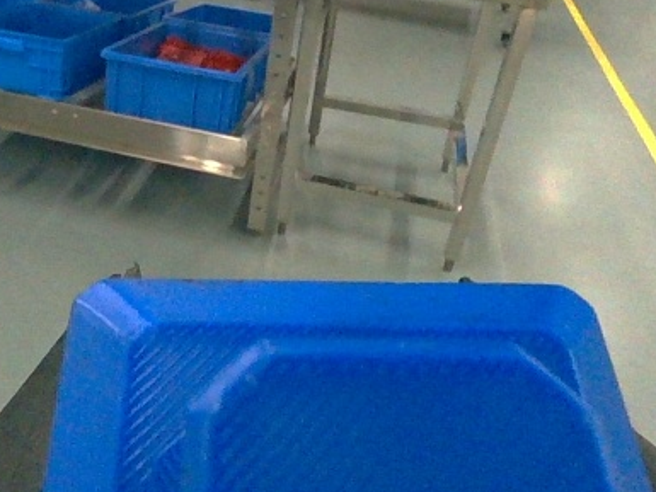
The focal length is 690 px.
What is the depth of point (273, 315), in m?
0.07
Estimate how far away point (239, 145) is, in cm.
164.6
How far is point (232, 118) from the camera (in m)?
1.68
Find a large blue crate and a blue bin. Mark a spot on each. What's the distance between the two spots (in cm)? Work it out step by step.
Large blue crate: at (40, 50), depth ≈ 175.4 cm
Blue bin: at (377, 434), depth ≈ 6.3 cm
Difference across the image ≈ 58.3 cm
Depth difference = 175.4 − 6.3 = 169.1 cm
Straight-line distance = √(difference across the image² + depth difference²) = √(58.3² + 169.1²) = 178.9 cm
